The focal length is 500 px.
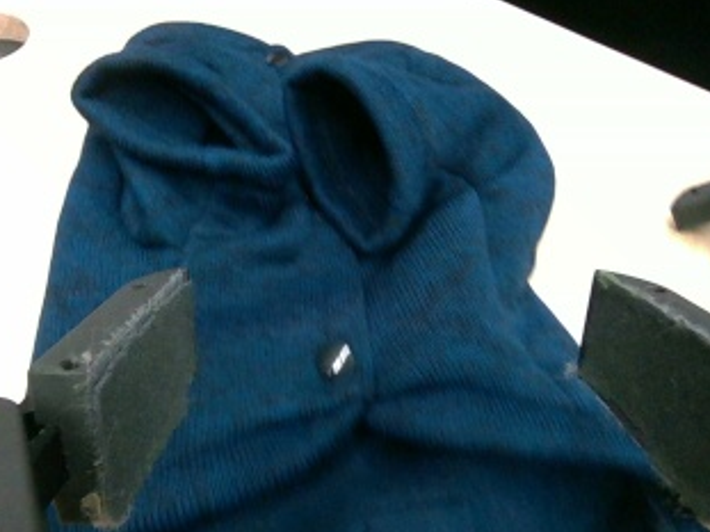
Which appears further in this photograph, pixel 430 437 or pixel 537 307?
pixel 537 307

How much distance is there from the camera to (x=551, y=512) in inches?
5.89

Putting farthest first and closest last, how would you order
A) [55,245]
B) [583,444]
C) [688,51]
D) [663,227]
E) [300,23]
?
1. [688,51]
2. [300,23]
3. [663,227]
4. [55,245]
5. [583,444]

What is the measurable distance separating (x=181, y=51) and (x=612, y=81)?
10.52 inches

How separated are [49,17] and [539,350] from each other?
309mm

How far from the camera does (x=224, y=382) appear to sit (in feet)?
0.51

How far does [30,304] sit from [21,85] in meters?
0.13

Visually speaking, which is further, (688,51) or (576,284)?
(688,51)

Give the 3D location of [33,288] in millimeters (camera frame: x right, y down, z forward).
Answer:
(-123, 9, 184)

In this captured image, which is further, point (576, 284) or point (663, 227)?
point (663, 227)

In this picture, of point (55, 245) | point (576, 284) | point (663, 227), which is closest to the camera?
point (55, 245)

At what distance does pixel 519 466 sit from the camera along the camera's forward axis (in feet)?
0.49

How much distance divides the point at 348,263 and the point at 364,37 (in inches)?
7.21

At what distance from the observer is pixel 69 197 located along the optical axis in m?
0.19

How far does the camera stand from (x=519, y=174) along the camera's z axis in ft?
0.65

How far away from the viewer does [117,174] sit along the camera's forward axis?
0.638 feet

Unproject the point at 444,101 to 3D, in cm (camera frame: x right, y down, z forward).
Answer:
(3.4, -6.3, 19.1)

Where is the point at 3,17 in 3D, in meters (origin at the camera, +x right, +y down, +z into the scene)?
(-0.196, -0.139, 0.268)

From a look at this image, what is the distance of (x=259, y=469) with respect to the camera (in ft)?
0.47

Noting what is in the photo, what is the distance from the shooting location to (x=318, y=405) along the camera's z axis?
0.500 feet

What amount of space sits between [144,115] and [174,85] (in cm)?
1.7

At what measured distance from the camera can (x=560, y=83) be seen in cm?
30.8

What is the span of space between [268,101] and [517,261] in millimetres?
115
